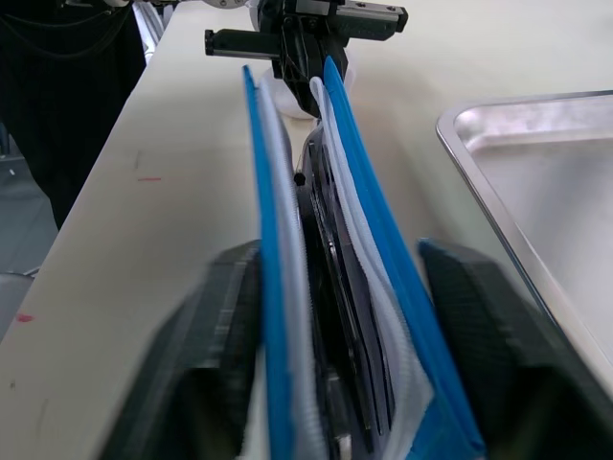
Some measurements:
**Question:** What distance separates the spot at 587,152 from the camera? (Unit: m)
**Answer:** I'd estimate 0.256m.

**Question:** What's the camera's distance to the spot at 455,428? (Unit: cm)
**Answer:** Somewhere near 6.2cm.

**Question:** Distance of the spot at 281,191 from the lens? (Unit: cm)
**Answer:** Somewhere near 10.5cm.

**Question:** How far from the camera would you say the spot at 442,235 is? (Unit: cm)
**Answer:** Maybe 20.0cm.

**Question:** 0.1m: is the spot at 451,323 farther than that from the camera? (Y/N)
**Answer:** N.

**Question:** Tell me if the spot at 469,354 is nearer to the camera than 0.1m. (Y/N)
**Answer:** Y.

